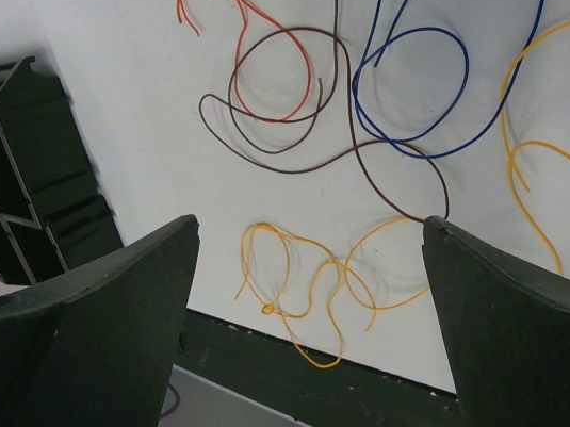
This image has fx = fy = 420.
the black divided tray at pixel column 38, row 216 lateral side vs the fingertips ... left
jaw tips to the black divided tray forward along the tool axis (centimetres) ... 16.5
